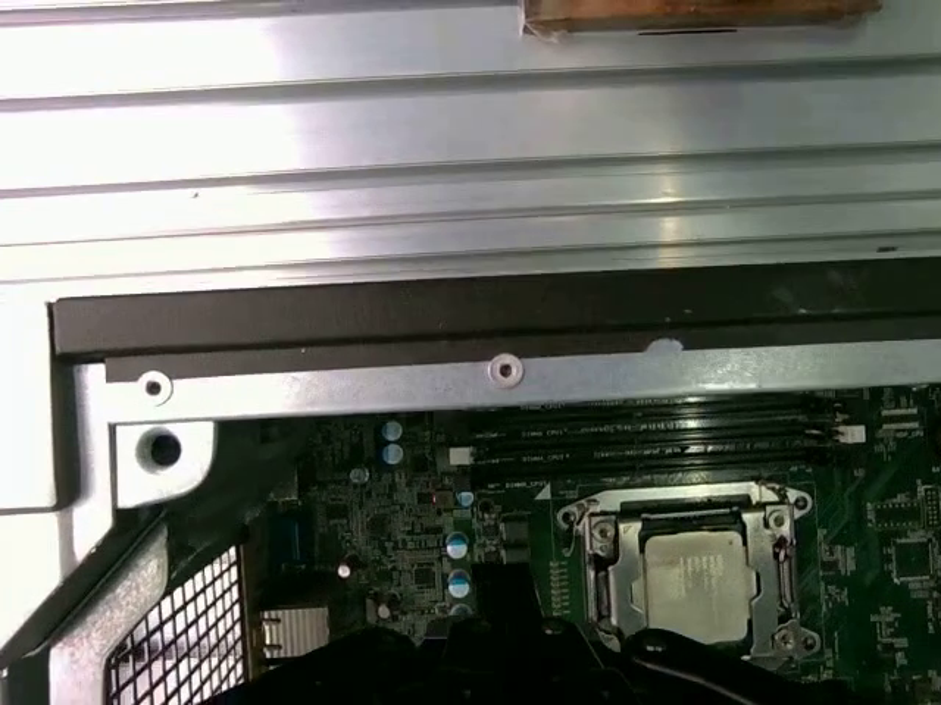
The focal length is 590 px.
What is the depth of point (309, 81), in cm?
25.4
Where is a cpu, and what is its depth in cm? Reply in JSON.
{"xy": [694, 583], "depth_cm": 22.3}
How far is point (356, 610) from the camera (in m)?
0.228
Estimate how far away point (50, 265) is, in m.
0.250
